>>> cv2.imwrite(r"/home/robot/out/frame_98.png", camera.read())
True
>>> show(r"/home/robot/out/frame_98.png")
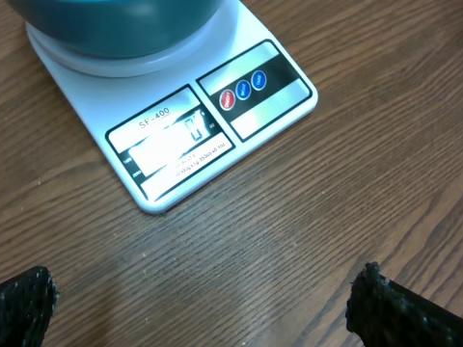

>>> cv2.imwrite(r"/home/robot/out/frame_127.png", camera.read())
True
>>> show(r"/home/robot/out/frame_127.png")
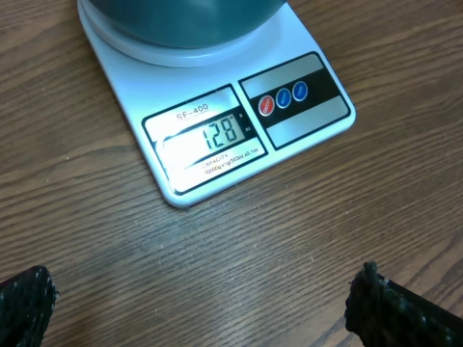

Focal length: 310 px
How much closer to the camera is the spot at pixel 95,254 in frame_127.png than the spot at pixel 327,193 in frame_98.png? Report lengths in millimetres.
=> 35 millimetres
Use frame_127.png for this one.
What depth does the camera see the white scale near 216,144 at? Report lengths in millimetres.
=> 206 millimetres
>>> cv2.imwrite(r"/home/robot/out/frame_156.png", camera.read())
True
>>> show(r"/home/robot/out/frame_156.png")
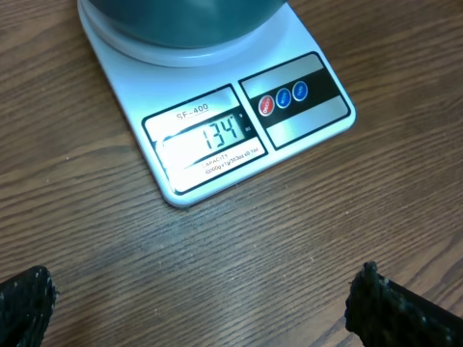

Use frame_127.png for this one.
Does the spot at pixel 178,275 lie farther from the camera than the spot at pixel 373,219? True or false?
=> false
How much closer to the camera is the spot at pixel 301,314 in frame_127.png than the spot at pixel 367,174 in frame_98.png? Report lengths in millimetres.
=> 33 millimetres
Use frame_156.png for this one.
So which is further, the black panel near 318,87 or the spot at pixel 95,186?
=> the black panel near 318,87
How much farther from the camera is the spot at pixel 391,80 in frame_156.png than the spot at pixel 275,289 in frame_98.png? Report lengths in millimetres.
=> 73 millimetres
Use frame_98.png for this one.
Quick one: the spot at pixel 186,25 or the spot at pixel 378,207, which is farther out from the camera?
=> the spot at pixel 378,207
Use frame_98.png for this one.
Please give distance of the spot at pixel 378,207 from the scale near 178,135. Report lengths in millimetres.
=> 146 millimetres
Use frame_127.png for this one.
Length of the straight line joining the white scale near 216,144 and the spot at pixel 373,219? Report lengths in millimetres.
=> 122 millimetres
